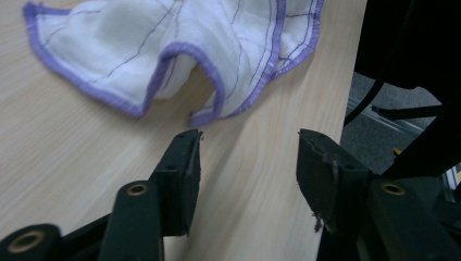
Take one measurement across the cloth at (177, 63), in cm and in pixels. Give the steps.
Real span ≈ 17.2 cm
Endpoints: (44, 63), (298, 63)
Span in pixels = 298 − 44 = 254 px
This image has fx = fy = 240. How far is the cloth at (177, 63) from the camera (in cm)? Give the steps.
Distance = focal length × real span / span in pixels = 240 × 17.2 / 254 = 16.3 cm
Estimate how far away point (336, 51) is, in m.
0.241
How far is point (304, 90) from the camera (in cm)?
19.3
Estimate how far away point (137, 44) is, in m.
0.156
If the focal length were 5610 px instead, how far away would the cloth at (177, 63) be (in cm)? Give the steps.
Distance = focal length × real span / span in pixels = 5610 × 17.2 / 254 = 379.9 cm
